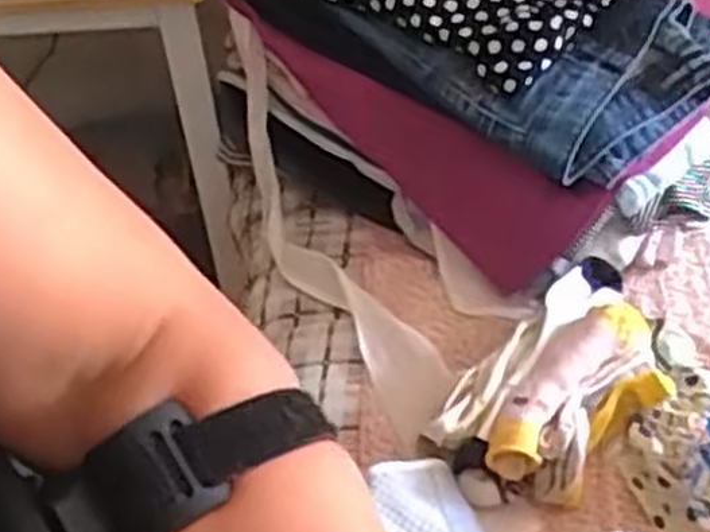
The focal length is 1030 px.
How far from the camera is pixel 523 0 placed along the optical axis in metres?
0.916

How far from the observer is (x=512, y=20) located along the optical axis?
89.2 centimetres

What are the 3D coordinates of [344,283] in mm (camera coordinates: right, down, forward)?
(-10, 17, 1009)

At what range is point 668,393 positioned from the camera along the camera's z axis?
839 millimetres

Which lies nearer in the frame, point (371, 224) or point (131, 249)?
point (131, 249)

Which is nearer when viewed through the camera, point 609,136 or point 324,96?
point 609,136

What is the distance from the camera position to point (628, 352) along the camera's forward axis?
33.19 inches

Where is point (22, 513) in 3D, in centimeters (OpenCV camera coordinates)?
(-10.3, 7.6, 32.6)

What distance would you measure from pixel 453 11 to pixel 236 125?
29.2cm

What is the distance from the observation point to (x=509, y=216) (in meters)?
0.930

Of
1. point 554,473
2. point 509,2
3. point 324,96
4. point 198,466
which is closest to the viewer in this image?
point 198,466

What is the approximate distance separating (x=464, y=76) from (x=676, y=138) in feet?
0.639

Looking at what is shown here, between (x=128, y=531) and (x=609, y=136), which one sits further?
(x=609, y=136)

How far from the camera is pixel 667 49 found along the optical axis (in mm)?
902

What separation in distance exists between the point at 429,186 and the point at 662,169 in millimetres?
212

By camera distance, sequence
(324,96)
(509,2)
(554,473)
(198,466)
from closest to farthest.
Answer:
(198,466)
(554,473)
(509,2)
(324,96)

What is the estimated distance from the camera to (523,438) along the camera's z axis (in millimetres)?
799

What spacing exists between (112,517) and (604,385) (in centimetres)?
58.5

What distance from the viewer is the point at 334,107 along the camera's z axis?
1.007 metres

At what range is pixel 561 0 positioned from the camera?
0.912 metres

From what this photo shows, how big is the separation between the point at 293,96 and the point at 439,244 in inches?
8.53

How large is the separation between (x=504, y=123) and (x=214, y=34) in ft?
1.154

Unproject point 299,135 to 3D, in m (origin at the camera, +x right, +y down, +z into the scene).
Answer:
(-0.057, -0.137, 1.074)
